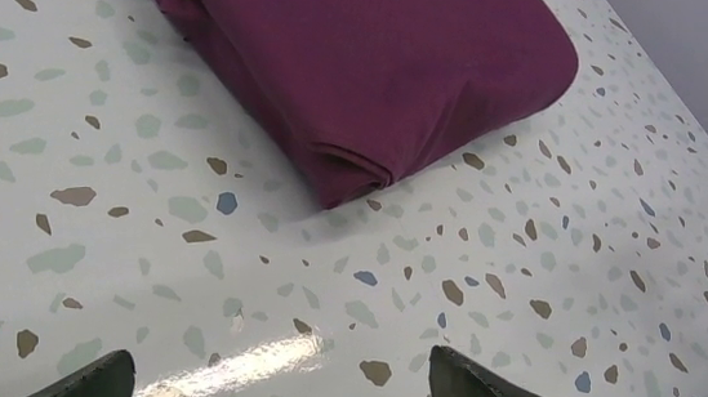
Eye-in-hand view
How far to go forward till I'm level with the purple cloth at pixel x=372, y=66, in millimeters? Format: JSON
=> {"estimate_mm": 202}
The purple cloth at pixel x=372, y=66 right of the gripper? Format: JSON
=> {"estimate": true}
